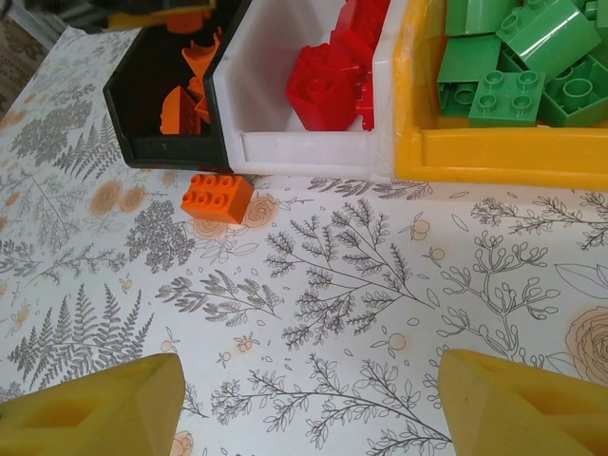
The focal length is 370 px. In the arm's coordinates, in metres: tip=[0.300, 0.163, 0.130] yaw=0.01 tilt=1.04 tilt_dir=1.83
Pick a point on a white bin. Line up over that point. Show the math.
White bin: at (304, 152)
Going straight down, the gripper lands at: (402, 408)
Gap right in the image ≈ -0.032 m
Gap up in the image ≈ 0.145 m
Image right, in the arm's axes = (cos(yaw), sin(yaw)) = (cos(0.01), sin(0.01)) = (1.000, 0.010)
Image up, in the arm's axes = (-sin(yaw), cos(yaw)) = (-0.010, 1.000)
Move = gap right * image right + gap up * image up = -0.032 * (1.000, 0.010) + 0.145 * (-0.010, 1.000) = (-0.033, 0.145) m
New position = tip + move = (0.300, 0.163) + (-0.033, 0.145) = (0.267, 0.308) m
Length of the move = sqrt((-0.033)^2 + 0.145^2) = 0.149 m
Lined up to begin with (within 0.02 m)? 0.149 >= 0.02, so no
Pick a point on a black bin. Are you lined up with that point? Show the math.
Black bin: at (171, 152)
Going straight down, the gripper lands at: (402, 408)
Gap right in the image ≈ -0.146 m
Gap up in the image ≈ 0.187 m
Image right, in the arm's axes = (cos(yaw), sin(yaw)) = (cos(0.01), sin(0.01)) = (1.000, 0.010)
Image up, in the arm's axes = (-sin(yaw), cos(yaw)) = (-0.010, 1.000)
Move = gap right * image right + gap up * image up = -0.146 * (1.000, 0.010) + 0.187 * (-0.010, 1.000) = (-0.148, 0.186) m
New position = tip + move = (0.300, 0.163) + (-0.148, 0.186) = (0.152, 0.349) m
Length of the move = sqrt((-0.148)^2 + 0.186^2) = 0.238 m
Lined up (within 0.02 m)? 0.238 >= 0.02, so no
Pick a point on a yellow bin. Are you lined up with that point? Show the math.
Yellow bin: at (513, 157)
Going straight down, the gripper lands at: (402, 408)
Gap right in the image ≈ 0.078 m
Gap up in the image ≈ 0.103 m
Image right, in the arm's axes = (cos(yaw), sin(yaw)) = (cos(0.01), sin(0.01)) = (1.000, 0.010)
Image up, in the arm's axes = (-sin(yaw), cos(yaw)) = (-0.010, 1.000)
Move = gap right * image right + gap up * image up = 0.078 * (1.000, 0.010) + 0.103 * (-0.010, 1.000) = (0.077, 0.104) m
New position = tip + move = (0.300, 0.163) + (0.077, 0.104) = (0.377, 0.267) m
Length of the move = sqrt(0.077^2 + 0.104^2) = 0.129 m
Lined up (within 0.02 m)? 0.129 >= 0.02, so no
